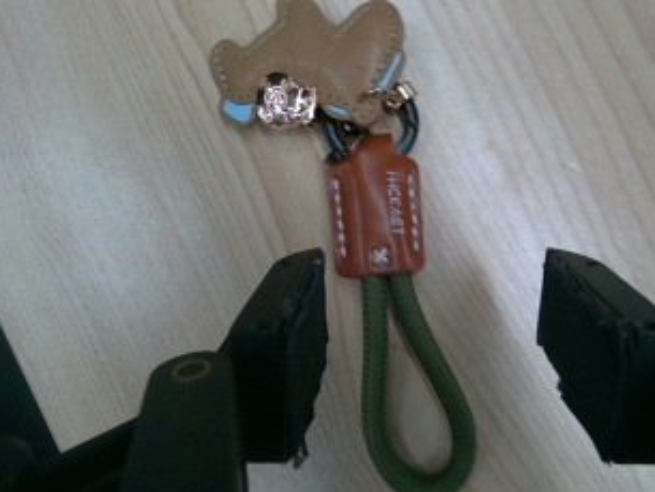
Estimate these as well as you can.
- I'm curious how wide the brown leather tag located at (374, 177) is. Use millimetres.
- 24 mm
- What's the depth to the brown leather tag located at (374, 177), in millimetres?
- 126 mm
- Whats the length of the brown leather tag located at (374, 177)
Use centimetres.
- 3.8 cm
